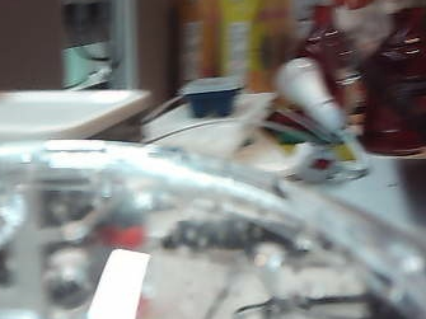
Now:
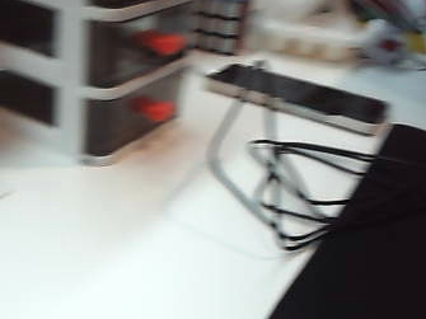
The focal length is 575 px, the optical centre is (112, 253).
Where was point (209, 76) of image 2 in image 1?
[162, 239]
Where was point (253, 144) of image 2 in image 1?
[238, 313]
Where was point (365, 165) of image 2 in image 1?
[363, 307]
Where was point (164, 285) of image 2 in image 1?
out of view
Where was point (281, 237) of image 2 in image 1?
out of view
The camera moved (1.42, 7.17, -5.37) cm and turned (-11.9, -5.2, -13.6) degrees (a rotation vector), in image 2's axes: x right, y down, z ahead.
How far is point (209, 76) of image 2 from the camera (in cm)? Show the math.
Match in image 1: (162, 239)
Lens distortion: small
Without the rotation = (162, 239) rotated by (11.9, 5.2, 13.6) degrees = (233, 136)
Parallax in y = 136 - 76 = 60 px
Pixels from centre = 136 - 253 = -117 px
Depth = (focal length * move down - pixels from centre * move ahead) / parallax = (575 * 7.17 - (-117) * (-5.37)) / 60 = (4122.75 - 628.29) / 60 = 3494.46 / 60 = 58.2 cm
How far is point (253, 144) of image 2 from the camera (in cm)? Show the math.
Match in image 1: (238, 313)
Lens distortion: small
Without the rotation = (238, 313) rotated by (11.9, 5.2, 13.6) degrees = (289, 229)
Parallax in y = 229 - 144 = 85 px
Pixels from centre = 229 - 253 = -24 px
Depth = (focal length * move down - pixels from centre * move ahead) / parallax = (575 * 7.17 - (-24) * (-5.37)) / 85 = (4122.75 - 128.88) / 85 = 3993.87 / 85 = 47.0 cm
